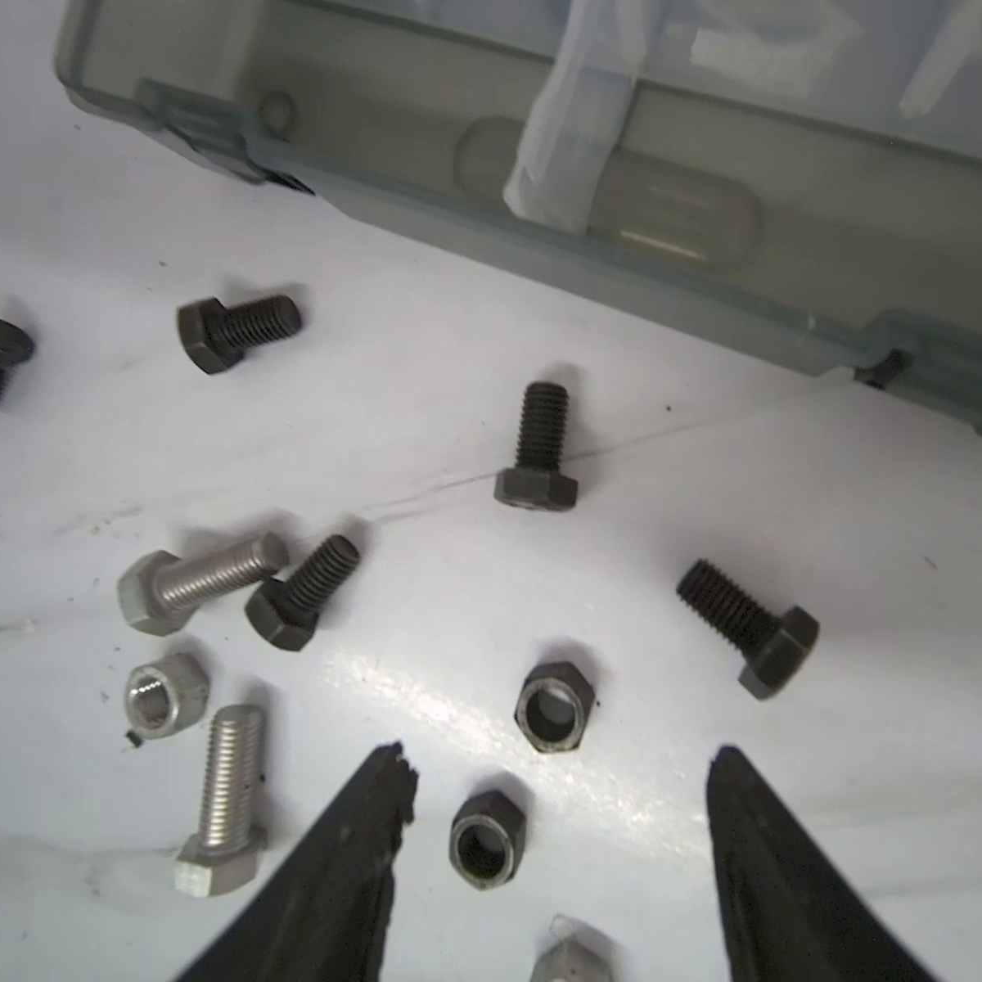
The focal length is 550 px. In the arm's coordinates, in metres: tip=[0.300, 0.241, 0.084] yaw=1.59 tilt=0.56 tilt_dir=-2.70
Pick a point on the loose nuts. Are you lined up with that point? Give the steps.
Loose nuts: pixel (556, 707)
Going straight down, the gripper lands at: (604, 652)
Gap right in the image ~ -0.014 m
Gap up in the image ~ -0.016 m
Image right, in the arm's axes = (cos(yaw), sin(yaw)) = (cos(1.59), sin(1.59)) = (-0.019, 1.000)
Image up, in the arm's axes = (-sin(yaw), cos(yaw)) = (-1.000, -0.019)
Move = gap right * image right + gap up * image up = -0.014 * (-0.019, 1.000) + (-0.016) * (-1.000, -0.019) = (0.016, -0.014) m
New position = tip + move = (0.300, 0.241) + (0.016, -0.014) = (0.316, 0.227) m
Distance to move = sqrt(0.016**2 + (-0.014)**2) = 0.021 m
Lined up (within 0.02 m)? 0.021 >= 0.02, so no
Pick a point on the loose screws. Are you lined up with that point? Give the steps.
Loose screws: pixel (538, 447)
Going straight down, the gripper lands at: (604, 652)
Gap right in the image ~ -0.016 m
Gap up in the image ~ 0.057 m
Image right, in the arm's axes = (cos(yaw), sin(yaw)) = (cos(1.59), sin(1.59)) = (-0.019, 1.000)
Image up, in the arm's axes = (-sin(yaw), cos(yaw)) = (-1.000, -0.019)
Move = gap right * image right + gap up * image up = -0.016 * (-0.019, 1.000) + 0.057 * (-1.000, -0.019) = (-0.057, -0.017) m
New position = tip + move = (0.300, 0.241) + (-0.057, -0.017) = (0.243, 0.224) m
Distance to move = sqrt((-0.057)**2 + (-0.017)**2) = 0.059 m
Lined up (within 0.02 m)? 0.059 >= 0.02, so no
